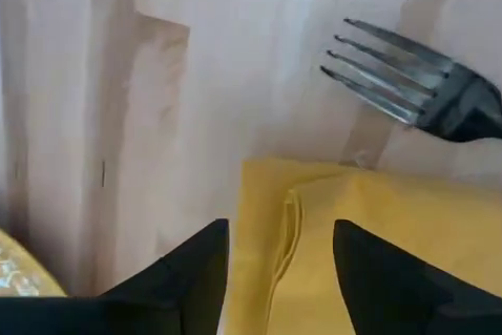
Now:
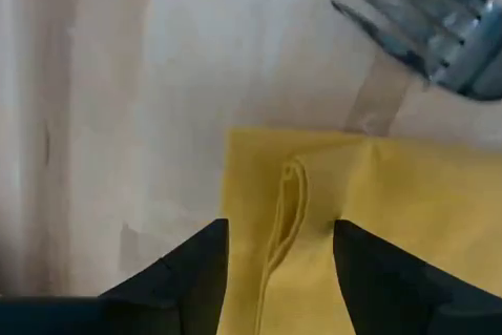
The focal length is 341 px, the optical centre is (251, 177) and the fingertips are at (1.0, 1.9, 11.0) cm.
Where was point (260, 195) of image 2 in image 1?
[269, 213]
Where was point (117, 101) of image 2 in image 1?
[160, 136]
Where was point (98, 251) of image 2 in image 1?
[137, 254]
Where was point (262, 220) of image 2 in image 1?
[271, 233]
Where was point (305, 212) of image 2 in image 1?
[301, 232]
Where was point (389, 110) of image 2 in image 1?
[377, 147]
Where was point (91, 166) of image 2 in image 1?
[136, 185]
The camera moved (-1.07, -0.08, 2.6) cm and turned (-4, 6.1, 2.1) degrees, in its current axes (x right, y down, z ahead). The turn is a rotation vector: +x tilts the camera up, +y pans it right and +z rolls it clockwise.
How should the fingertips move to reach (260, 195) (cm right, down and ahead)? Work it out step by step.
Same point in image 1: (269, 213)
Lens distortion: small
With the camera's turn undone = (269, 213) rotated by (4, -6.1, -2.1) degrees = (234, 189)
Shift in x = 234 - 260 = -26 px
Pixels from centre = 234 - 251 = -17 px
Depth = (focal length · move right - pixels from centre · move ahead) / shift = (341 · (-1.07) - (-17) · 2.6) / (-26) = (-364.87 - (-44.2)) / (-26) = -320.67 / (-26) = 12.3 cm
Right of the camera = (x - centre x) · depth / focal length = (260 - 251) · 12.3 / 341 = 0.3 cm
Down from the camera = (y - centre y) · depth / focal length = (195 - 177) · 12.3 / 341 = 0.6 cm
Offset = (right, down, depth) - fingertips = (0.3, 0.6, 12.3) - (1.0, 1.9, 11.0) = (-0.7, -1.3, 1.3) cm
Between the fingers? no
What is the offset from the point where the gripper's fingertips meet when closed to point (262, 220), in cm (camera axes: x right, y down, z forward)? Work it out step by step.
Same point in image 1: (271, 233)
Lens distortion: small
With the camera's turn undone = (271, 233) rotated by (4, -6.1, -2.1) degrees = (236, 209)
Shift in x = 236 - 262 = -26 px
Pixels from centre = 236 - 251 = -15 px
Depth = (focal length · move right - pixels from centre · move ahead) / shift = (341 · (-1.07) - (-15) · 2.6) / (-26) = (-364.87 - (-39)) / (-26) = -325.87 / (-26) = 12.5 cm
Right of the camera = (x - centre x) · depth / focal length = (262 - 251) · 12.5 / 341 = 0.4 cm
Down from the camera = (y - centre y) · depth / focal length = (220 - 177) · 12.5 / 341 = 1.6 cm
Offset = (right, down, depth) - fingertips = (0.4, 1.6, 12.5) - (1.0, 1.9, 11.0) = (-0.6, -0.3, 1.5) cm
Between the fingers? no
